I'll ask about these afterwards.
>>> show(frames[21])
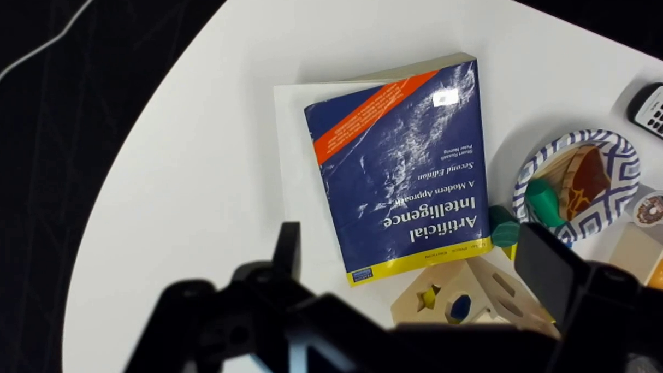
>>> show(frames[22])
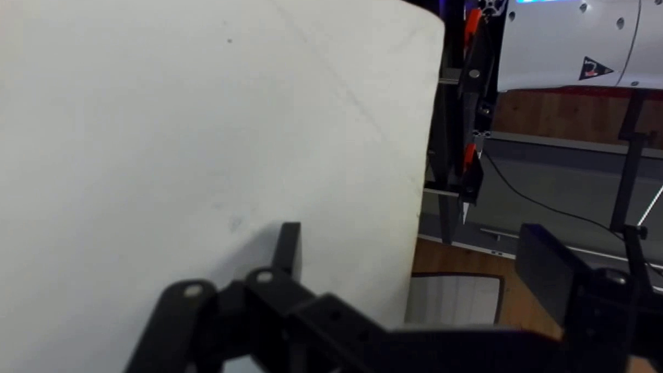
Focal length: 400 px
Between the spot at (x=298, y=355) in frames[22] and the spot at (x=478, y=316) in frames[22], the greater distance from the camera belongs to the spot at (x=478, y=316) in frames[22].
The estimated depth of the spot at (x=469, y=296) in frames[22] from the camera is 143.4 centimetres.
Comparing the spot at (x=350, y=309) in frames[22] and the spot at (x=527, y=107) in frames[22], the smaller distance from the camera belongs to the spot at (x=350, y=309) in frames[22].
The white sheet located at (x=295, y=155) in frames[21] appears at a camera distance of 43.8 centimetres.
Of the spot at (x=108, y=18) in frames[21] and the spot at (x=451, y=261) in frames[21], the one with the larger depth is the spot at (x=108, y=18) in frames[21].
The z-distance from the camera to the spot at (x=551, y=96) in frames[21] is 47.0 centimetres.
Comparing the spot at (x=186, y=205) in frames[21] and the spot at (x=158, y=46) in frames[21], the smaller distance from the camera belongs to the spot at (x=186, y=205) in frames[21].
